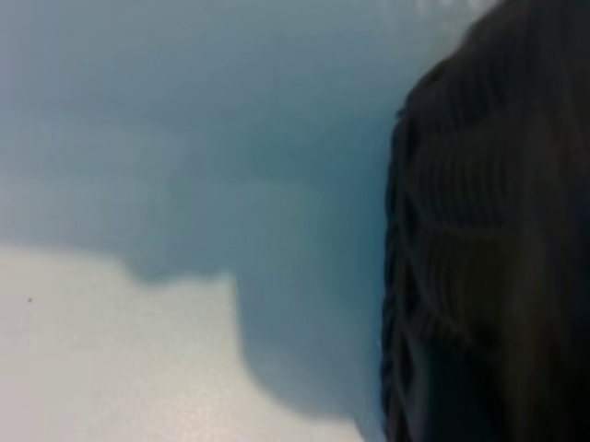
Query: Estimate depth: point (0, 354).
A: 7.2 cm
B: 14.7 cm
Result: B: 14.7 cm
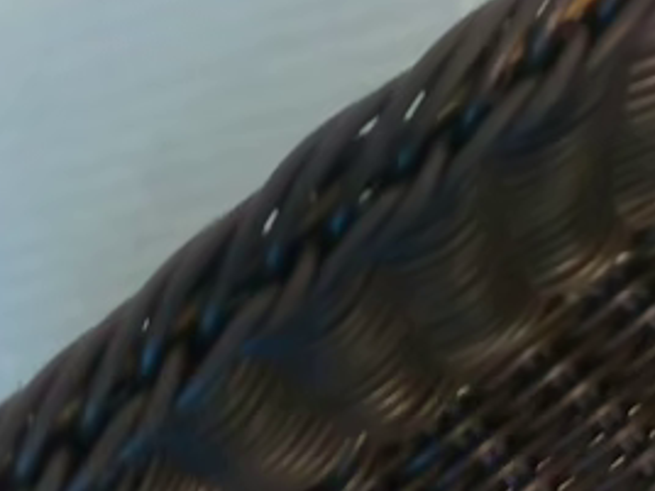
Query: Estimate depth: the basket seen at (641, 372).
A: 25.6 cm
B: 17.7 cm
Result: A: 25.6 cm
